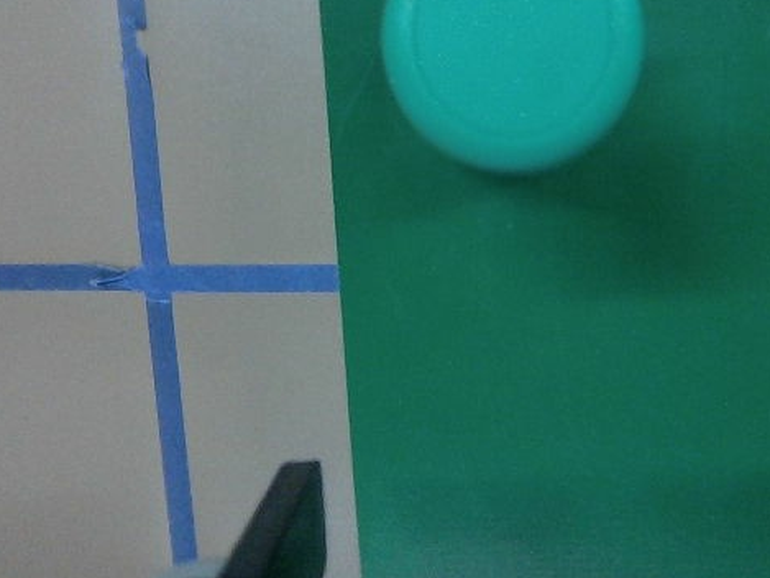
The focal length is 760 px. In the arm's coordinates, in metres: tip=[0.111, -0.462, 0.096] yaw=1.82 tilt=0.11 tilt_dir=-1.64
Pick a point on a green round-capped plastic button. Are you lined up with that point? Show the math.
Green round-capped plastic button: at (511, 35)
Spot straight below the gripper: (555, 420)
Gap right in the picture ≈ -0.005 m
Gap up in the picture ≈ 0.090 m
Picture right, in the arm's axes = (cos(yaw), sin(yaw)) = (cos(1.82), sin(1.82)) = (-0.247, 0.969)
Picture up, in the arm's axes = (-sin(yaw), cos(yaw)) = (-0.969, -0.247)
Move = gap right × picture right + gap up × picture up = -0.005 × (-0.247, 0.969) + 0.090 × (-0.969, -0.247) = (-0.086, -0.027) m
New position = tip + move = (0.111, -0.462) + (-0.086, -0.027) = (0.025, -0.489) m
Distance to move = √((-0.086)² + (-0.027)²) = 0.090 m
Lined up (within 0.02 m)? 0.090 ≥ 0.02, so no
